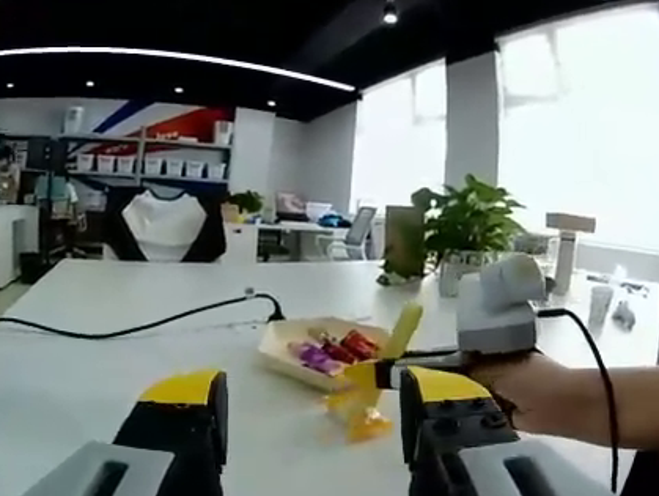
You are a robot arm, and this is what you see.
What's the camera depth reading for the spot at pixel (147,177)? 14ft
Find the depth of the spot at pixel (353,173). 15ft
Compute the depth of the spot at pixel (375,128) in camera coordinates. 13ft
